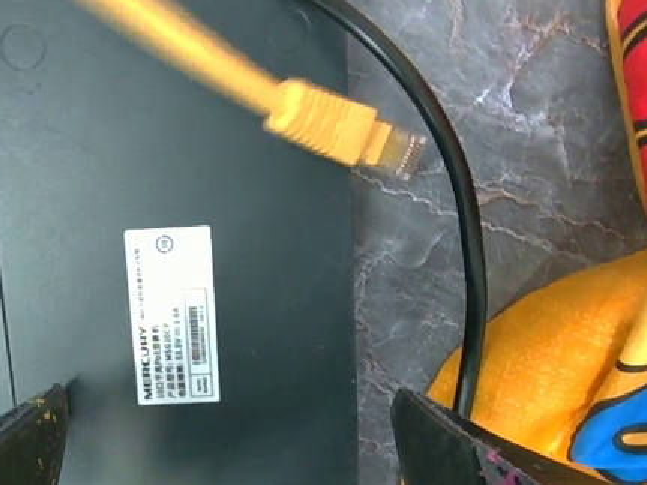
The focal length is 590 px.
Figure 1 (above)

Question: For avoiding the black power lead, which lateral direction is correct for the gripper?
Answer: Left.

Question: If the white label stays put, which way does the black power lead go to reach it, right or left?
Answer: Left.

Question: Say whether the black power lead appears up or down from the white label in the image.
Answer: Up.

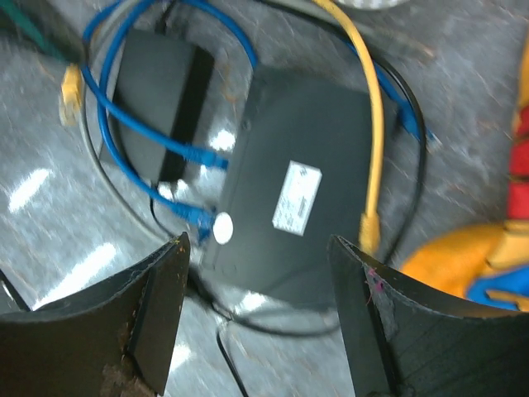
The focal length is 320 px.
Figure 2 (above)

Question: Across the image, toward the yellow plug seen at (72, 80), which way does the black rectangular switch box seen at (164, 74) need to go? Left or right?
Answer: Left.

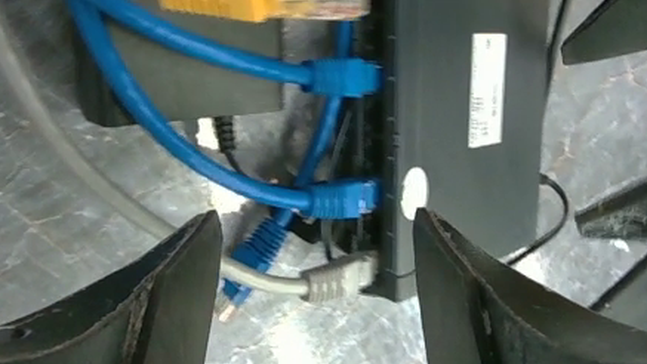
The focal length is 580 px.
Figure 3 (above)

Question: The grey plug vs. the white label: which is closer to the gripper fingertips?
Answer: The grey plug.

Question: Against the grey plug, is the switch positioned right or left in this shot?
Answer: Right.

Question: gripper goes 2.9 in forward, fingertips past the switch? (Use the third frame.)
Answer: No.

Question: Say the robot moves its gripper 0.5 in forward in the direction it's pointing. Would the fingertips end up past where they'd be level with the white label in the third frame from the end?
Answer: No.

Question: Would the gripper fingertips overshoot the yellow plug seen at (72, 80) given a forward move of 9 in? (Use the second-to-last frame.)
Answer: Yes.

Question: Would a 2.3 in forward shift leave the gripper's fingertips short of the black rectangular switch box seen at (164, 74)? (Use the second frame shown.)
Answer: Yes.

